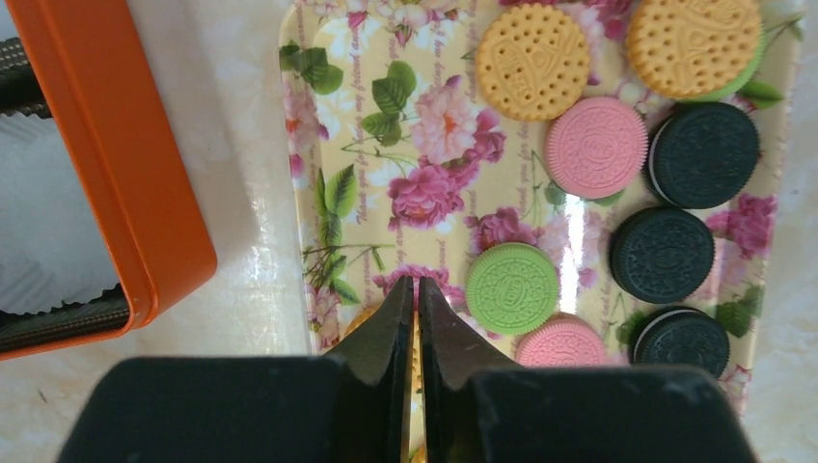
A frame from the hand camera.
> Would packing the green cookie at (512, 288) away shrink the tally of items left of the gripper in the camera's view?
no
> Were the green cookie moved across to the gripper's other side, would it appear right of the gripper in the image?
no
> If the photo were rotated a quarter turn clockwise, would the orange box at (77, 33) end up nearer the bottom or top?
top
